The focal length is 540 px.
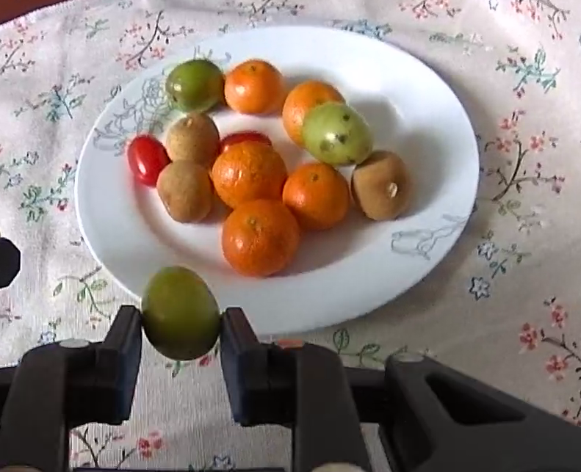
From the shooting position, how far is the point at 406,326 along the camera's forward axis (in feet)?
0.74

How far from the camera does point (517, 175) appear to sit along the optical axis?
0.874ft

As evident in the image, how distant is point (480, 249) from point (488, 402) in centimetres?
16.7

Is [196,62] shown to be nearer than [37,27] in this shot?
Yes

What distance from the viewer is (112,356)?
0.326 feet

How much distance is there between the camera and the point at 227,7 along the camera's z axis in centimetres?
36.9

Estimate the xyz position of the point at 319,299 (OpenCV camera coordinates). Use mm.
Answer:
(12, 26, 223)

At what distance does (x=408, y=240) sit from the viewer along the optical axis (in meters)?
0.24

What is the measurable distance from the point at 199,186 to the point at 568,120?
20.9 cm

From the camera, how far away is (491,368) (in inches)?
8.26

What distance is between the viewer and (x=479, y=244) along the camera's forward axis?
239 millimetres

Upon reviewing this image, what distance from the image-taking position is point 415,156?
10.60 inches

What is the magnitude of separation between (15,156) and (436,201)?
9.58 inches

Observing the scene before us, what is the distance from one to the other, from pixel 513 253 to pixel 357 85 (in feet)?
0.43

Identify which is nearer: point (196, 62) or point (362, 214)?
point (362, 214)

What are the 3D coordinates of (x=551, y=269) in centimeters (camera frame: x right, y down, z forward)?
(12.1, 1.7, 23.1)

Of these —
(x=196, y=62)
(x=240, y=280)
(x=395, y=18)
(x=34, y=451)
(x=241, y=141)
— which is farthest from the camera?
(x=395, y=18)

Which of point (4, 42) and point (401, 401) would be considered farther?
point (4, 42)

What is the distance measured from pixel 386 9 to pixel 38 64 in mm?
256

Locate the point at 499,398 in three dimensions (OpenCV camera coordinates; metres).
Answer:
(0.034, 0.026, 0.080)

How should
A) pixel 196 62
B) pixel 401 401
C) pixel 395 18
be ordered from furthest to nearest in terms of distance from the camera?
pixel 395 18 > pixel 196 62 > pixel 401 401

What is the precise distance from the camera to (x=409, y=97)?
29.1 cm

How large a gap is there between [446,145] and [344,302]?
102 mm
